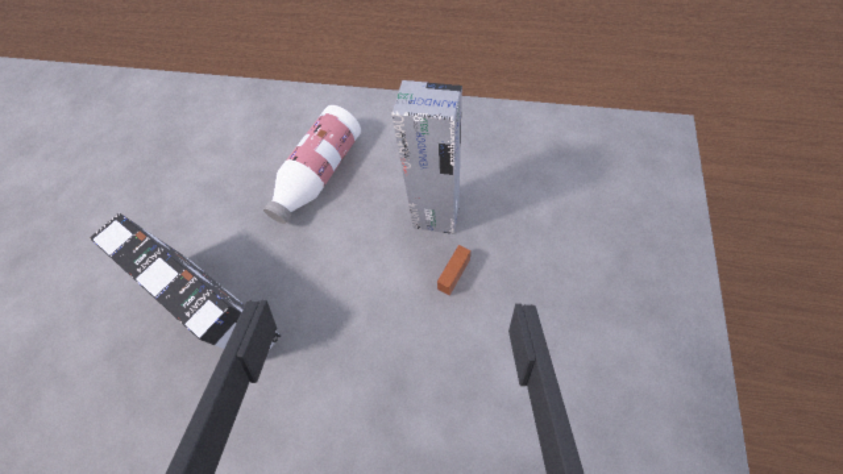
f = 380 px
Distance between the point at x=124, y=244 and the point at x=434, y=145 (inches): 12.0 inches
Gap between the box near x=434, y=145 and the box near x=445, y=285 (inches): 1.1 inches
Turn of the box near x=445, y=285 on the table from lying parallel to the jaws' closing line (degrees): 60°
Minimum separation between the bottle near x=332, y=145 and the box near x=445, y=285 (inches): 7.4 inches
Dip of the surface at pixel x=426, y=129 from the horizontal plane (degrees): 90°
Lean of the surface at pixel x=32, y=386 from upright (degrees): 90°
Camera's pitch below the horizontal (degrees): 62°
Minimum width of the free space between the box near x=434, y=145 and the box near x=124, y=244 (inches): 7.6 inches
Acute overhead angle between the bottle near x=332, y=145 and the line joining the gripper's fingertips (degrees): 65°
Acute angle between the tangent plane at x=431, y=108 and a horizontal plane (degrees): 0°
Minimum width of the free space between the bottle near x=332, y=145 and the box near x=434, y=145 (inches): 4.6 inches
